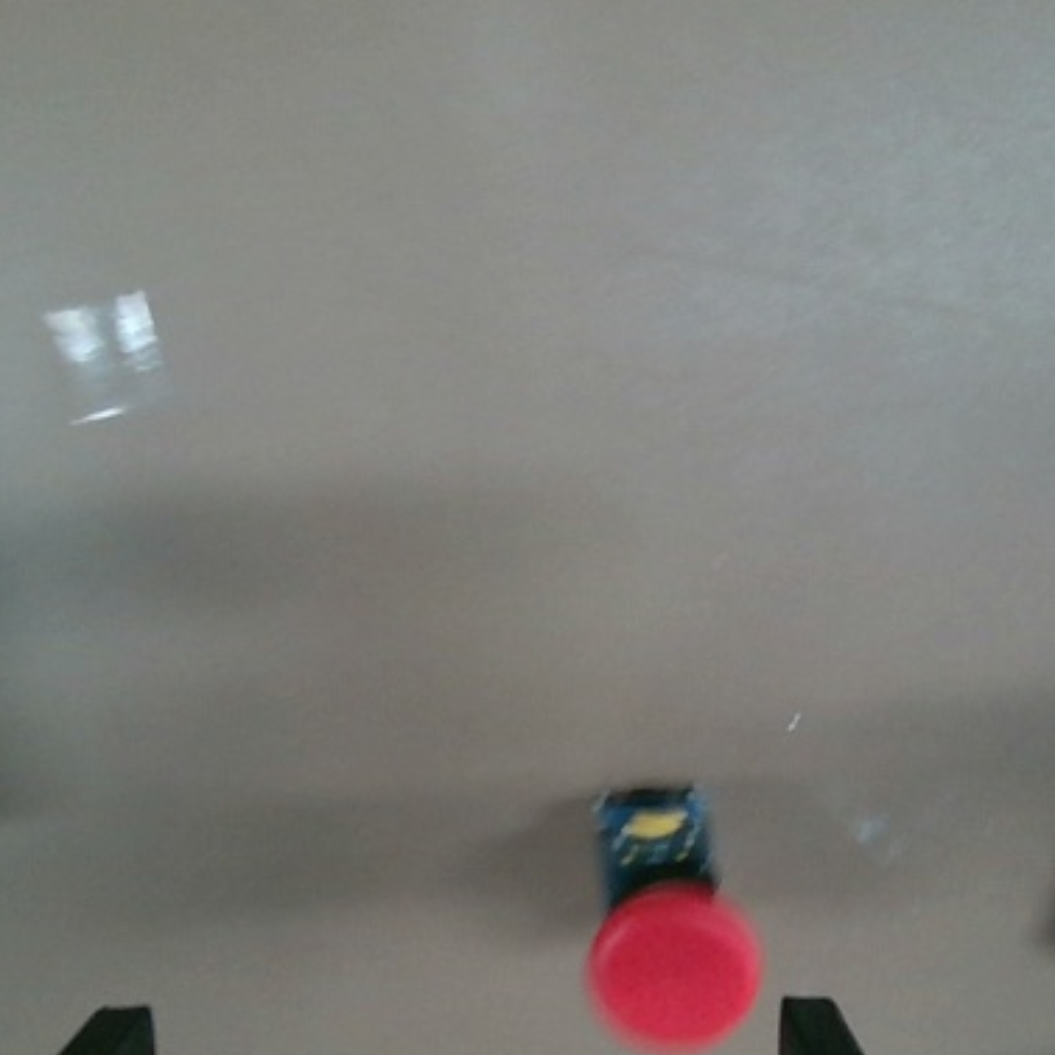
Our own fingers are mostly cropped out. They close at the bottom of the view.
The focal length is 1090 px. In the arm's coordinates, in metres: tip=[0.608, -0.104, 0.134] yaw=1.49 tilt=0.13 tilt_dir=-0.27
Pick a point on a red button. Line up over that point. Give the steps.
Red button: at (678, 955)
Going straight down, the gripper lands at: (516, 726)
Offset right in the picture ≈ 0.038 m
Offset up in the picture ≈ -0.028 m
Picture right, in the arm's axes = (cos(yaw), sin(yaw)) = (cos(1.49), sin(1.49)) = (0.081, 0.997)
Picture up, in the arm's axes = (-sin(yaw), cos(yaw)) = (-0.997, 0.081)
Move = offset right × picture right + offset up × picture up = 0.038 × (0.081, 0.997) + (-0.028) × (-0.997, 0.081) = (0.031, 0.036) m
Goal = tip + move = (0.608, -0.104) + (0.031, 0.036) = (0.639, -0.068) m
Length of the move = √(0.031² + 0.036²) = 0.048 m
Lined up before the move (within 0.02 m)? 0.048 ≥ 0.02, so no
